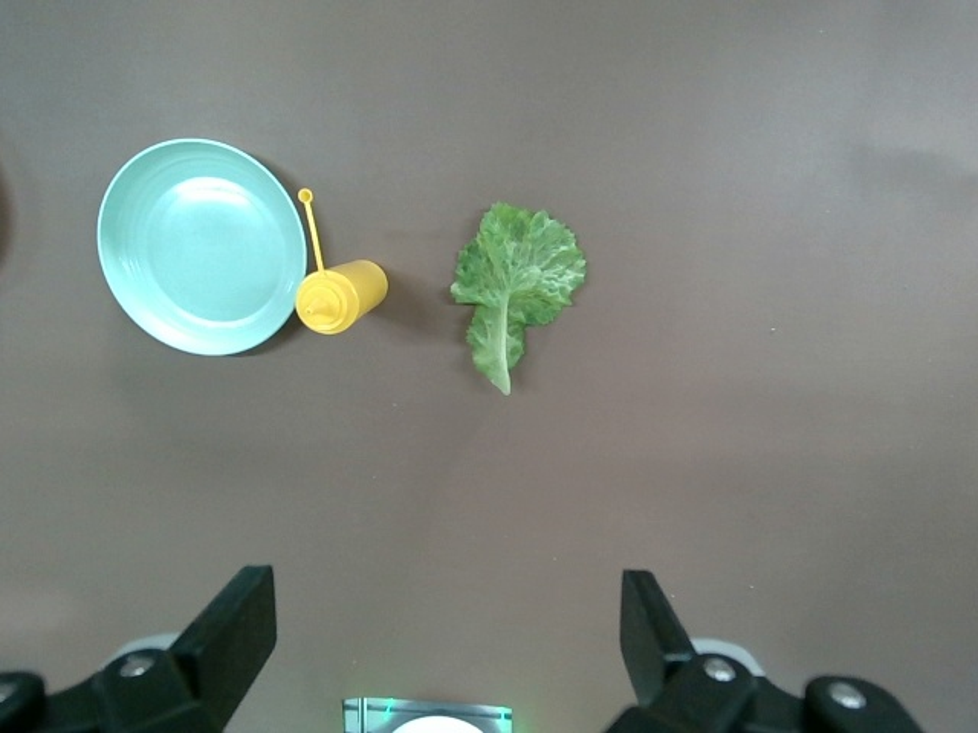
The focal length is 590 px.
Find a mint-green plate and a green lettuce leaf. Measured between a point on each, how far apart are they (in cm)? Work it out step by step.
Mint-green plate: at (202, 240), depth ≈ 56.6 cm
Green lettuce leaf: at (521, 268), depth ≈ 55.1 cm
Offset across the image ≈ 30.8 cm
Depth offset = 56.6 − 55.1 = 1.5 cm
Straight-line distance = √(offset across the image² + depth offset²) = √(30.8² + 1.5²) = 30.8 cm
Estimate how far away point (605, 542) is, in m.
0.630
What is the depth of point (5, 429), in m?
0.625
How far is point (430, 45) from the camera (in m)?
0.525
